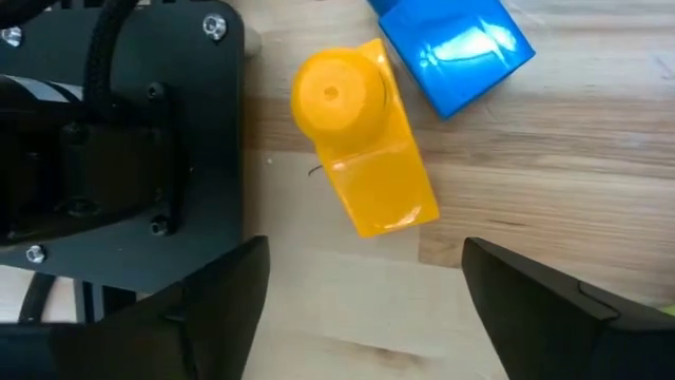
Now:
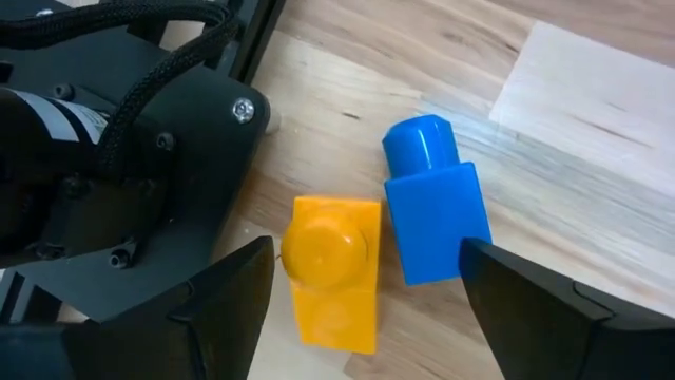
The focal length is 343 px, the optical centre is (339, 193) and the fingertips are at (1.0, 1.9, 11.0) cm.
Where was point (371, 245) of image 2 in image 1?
[388, 84]
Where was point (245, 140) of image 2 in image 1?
[228, 59]
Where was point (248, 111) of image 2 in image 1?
[219, 25]
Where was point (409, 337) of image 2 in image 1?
[473, 196]
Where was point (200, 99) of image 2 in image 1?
[172, 36]
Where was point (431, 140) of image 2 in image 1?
out of view
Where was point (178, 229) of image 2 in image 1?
[202, 180]
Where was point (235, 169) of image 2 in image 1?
[229, 93]
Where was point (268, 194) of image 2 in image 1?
[275, 116]
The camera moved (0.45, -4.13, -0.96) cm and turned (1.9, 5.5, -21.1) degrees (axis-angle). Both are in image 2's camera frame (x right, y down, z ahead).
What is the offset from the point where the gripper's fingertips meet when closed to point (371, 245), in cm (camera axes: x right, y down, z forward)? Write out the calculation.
In image 1: (388, 84)
Lens distortion: small
Corrected for the turn = (388, 84) rotated by (-1.9, -5.5, 21.1) degrees = (388, 116)
Disparity in y = 116 - 245 = -129 px
Pixels from centre = 116 - 193 = -77 px
Depth = (focal length * move down - pixels from centre * move ahead) / disparity = (343 * (-4.13) - (-77) * (-0.96)) / (-129) = (-1416.59 - 73.92) / (-129) = -1490.51 / (-129) = 11.6 cm
Right of the camera = (x - centre x) * depth / focal length = (371 - 339) * 11.6 / 343 = 1.1 cm
Down from the camera = (y - centre y) * depth / focal length = (245 - 193) * 11.6 / 343 = 1.8 cm
From the fingertips = (right, down, depth) - fingertips = (1.1, 1.8, 11.6) - (1.0, 1.9, 11.0) = (0.1, -0.1, 0.6) cm
Is that point where the fingertips would close? maybe
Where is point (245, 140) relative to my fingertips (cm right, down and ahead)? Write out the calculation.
In image 1: (228, 59)
Lens distortion: small
Corrected for the turn = (228, 59) rotated by (-1.9, -5.5, 21.1) degrees = (248, 31)
Disparity in y = 31 - 140 = -109 px
Pixels from centre = 31 - 193 = -162 px
Depth = (focal length * move down - pixels from centre * move ahead) / disparity = (343 * (-4.13) - (-162) * (-0.96)) / (-109) = (-1416.59 - 155.52) / (-109) = -1572.11 / (-109) = 14.4 cm
Right of the camera = (x - centre x) * depth / focal length = (245 - 339) * 14.4 / 343 = -3.9 cm
Down from the camera = (y - centre y) * depth / focal length = (140 - 193) * 14.4 / 343 = -2.2 cm
From the fingertips = (right, down, depth) - fingertips = (-3.9, -2.2, 14.4) - (1.0, 1.9, 11.0) = (-4.9, -4.1, 3.4) cm
Is that point where the fingertips would close? no
